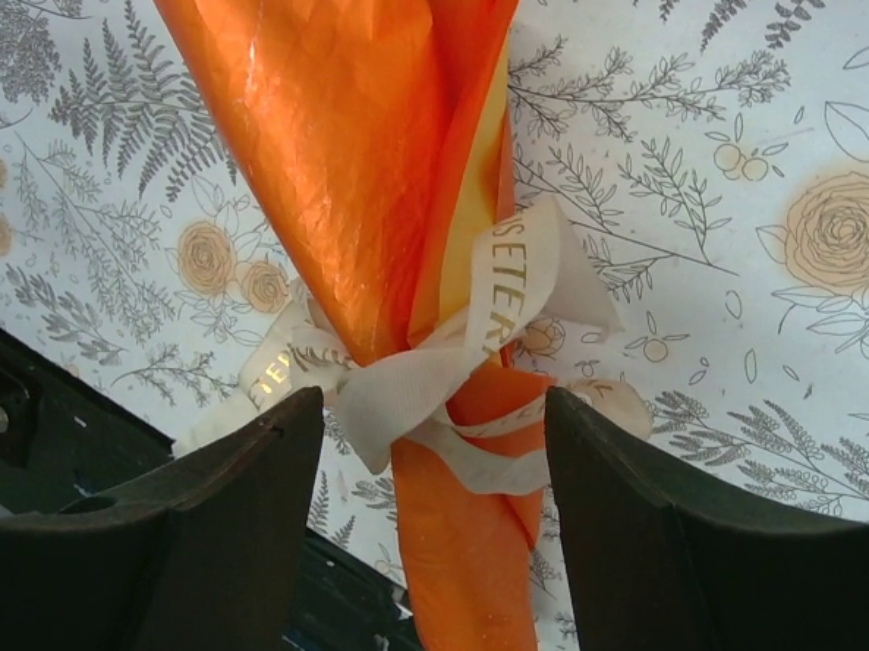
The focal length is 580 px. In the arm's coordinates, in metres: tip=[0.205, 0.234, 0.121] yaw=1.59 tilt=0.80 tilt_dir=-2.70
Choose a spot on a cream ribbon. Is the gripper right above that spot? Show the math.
Cream ribbon: at (532, 273)
Going straight down, the gripper lands at: (431, 401)
Offset right in the image ≈ 0.022 m
Offset up in the image ≈ 0.034 m
Image right, in the arm's axes = (cos(yaw), sin(yaw)) = (cos(1.59), sin(1.59)) = (-0.019, 1.000)
Image up, in the arm's axes = (-sin(yaw), cos(yaw)) = (-1.000, -0.019)
Move = offset right × image right + offset up × image up = 0.022 × (-0.019, 1.000) + 0.034 × (-1.000, -0.019) = (-0.034, 0.021) m
New position = tip + move = (0.205, 0.234) + (-0.034, 0.021) = (0.171, 0.255) m
Distance to move = √((-0.034)² + 0.021²) = 0.040 m
Lined up (within 0.02 m)? 0.040 ≥ 0.02, so no
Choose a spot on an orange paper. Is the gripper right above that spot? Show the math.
Orange paper: at (353, 85)
Going straight down, the gripper lands at: (431, 401)
Offset right in the image ≈ -0.026 m
Offset up in the image ≈ 0.083 m
Image right, in the arm's axes = (cos(yaw), sin(yaw)) = (cos(1.59), sin(1.59)) = (-0.019, 1.000)
Image up, in the arm's axes = (-sin(yaw), cos(yaw)) = (-1.000, -0.019)
Move = offset right × image right + offset up × image up = -0.026 × (-0.019, 1.000) + 0.083 × (-1.000, -0.019) = (-0.083, -0.028) m
New position = tip + move = (0.205, 0.234) + (-0.083, -0.028) = (0.122, 0.206) m
Distance to move = √((-0.083)² + (-0.028)²) = 0.088 m
Lined up (within 0.02 m)? 0.088 ≥ 0.02, so no
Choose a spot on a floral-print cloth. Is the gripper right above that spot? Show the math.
Floral-print cloth: at (708, 116)
Going straight down, the gripper lands at: (431, 401)
Offset right in the image ≈ 0.064 m
Offset up in the image ≈ 0.087 m
Image right, in the arm's axes = (cos(yaw), sin(yaw)) = (cos(1.59), sin(1.59)) = (-0.019, 1.000)
Image up, in the arm's axes = (-sin(yaw), cos(yaw)) = (-1.000, -0.019)
Move = offset right × image right + offset up × image up = 0.064 × (-0.019, 1.000) + 0.087 × (-1.000, -0.019) = (-0.088, 0.062) m
New position = tip + move = (0.205, 0.234) + (-0.088, 0.062) = (0.117, 0.296) m
Distance to move = √((-0.088)² + 0.062²) = 0.108 m
Lined up (within 0.02 m)? 0.108 ≥ 0.02, so no
